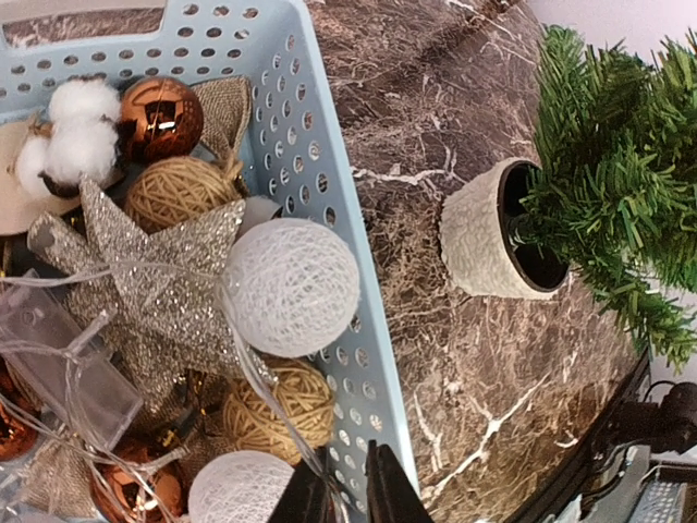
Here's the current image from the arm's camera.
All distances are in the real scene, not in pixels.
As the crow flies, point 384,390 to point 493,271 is 0.13 meters.
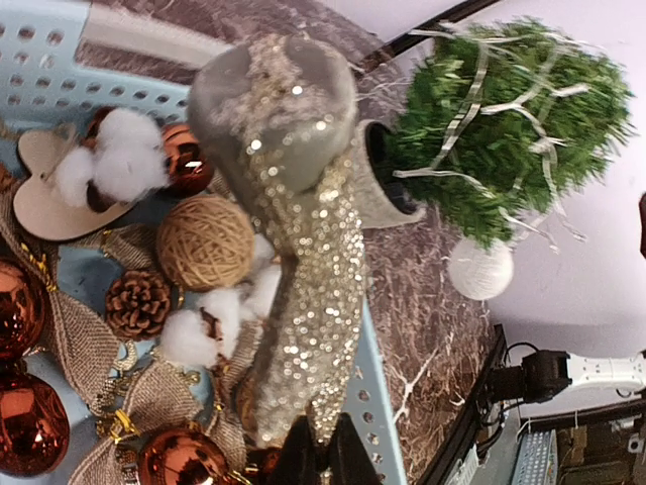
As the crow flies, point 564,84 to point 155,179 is 0.25 meters.
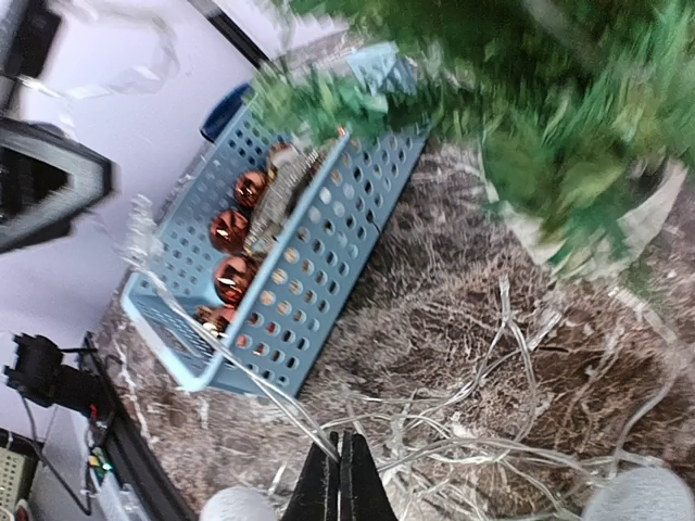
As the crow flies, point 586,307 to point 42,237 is 0.29 meters.
